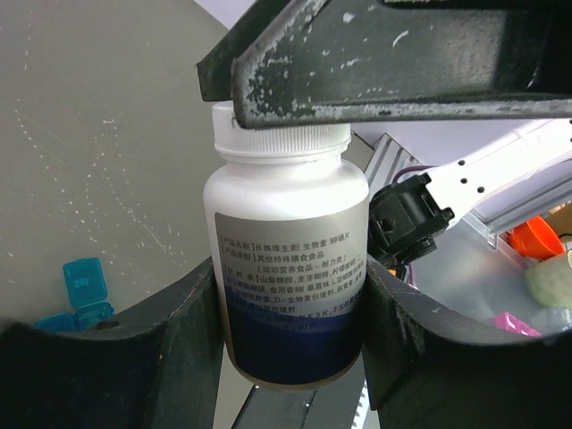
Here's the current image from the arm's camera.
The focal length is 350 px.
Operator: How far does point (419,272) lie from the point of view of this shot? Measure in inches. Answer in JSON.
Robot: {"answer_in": 21.7}
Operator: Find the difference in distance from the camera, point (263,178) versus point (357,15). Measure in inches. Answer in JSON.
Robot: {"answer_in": 0.9}
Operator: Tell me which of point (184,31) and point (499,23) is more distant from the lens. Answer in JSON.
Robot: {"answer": "point (184,31)"}
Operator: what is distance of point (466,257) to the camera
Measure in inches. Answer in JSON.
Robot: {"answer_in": 24.9}
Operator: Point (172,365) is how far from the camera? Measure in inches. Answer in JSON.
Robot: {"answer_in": 2.9}
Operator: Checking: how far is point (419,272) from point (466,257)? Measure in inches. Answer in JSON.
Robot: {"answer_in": 5.6}
